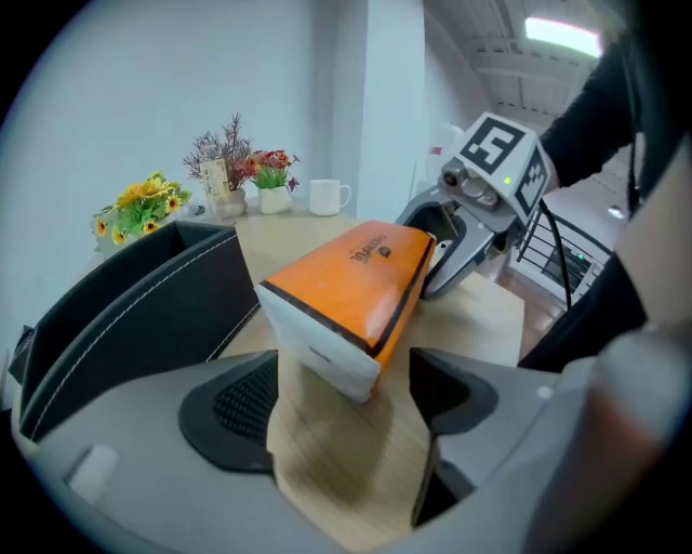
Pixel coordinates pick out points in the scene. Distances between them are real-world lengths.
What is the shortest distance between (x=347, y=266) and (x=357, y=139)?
2.894 ft

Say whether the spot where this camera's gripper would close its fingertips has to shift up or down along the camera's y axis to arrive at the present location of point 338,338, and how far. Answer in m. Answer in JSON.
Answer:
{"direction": "up", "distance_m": 0.024}

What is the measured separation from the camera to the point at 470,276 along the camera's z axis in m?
0.233

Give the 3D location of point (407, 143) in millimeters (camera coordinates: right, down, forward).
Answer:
(388, -822, 828)

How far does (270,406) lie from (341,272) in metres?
0.086

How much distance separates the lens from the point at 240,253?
4.96 inches

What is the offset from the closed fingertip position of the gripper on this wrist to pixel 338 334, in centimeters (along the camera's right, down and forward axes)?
(-1.1, -2.6, -3.9)

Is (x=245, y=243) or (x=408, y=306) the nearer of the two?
(x=408, y=306)

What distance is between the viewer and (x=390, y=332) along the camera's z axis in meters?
0.074

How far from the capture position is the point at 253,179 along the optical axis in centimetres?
40.8

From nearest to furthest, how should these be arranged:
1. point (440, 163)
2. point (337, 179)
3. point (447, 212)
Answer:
point (447, 212), point (337, 179), point (440, 163)

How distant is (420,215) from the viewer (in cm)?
19.8

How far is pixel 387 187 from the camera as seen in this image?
0.925 m

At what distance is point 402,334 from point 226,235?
0.179 meters

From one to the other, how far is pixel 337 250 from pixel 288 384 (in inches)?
4.39

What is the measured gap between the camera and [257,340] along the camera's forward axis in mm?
135

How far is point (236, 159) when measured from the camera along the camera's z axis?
343 millimetres

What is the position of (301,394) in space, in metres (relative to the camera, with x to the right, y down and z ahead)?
(-0.033, 0.090, 0.103)

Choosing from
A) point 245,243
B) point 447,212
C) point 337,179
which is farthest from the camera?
point 337,179

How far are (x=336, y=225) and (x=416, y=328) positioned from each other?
0.997 feet

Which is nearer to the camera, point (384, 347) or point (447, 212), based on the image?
point (384, 347)

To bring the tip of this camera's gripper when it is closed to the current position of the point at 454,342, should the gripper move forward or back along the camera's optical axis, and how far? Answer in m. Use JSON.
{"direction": "forward", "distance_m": 0.032}

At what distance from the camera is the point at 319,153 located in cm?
82.1

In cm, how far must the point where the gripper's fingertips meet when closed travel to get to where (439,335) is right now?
9.8

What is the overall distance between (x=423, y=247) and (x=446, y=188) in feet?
0.306

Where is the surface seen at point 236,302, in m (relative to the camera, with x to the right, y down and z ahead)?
(-0.098, 0.026, 0.130)

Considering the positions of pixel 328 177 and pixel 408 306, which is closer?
pixel 408 306
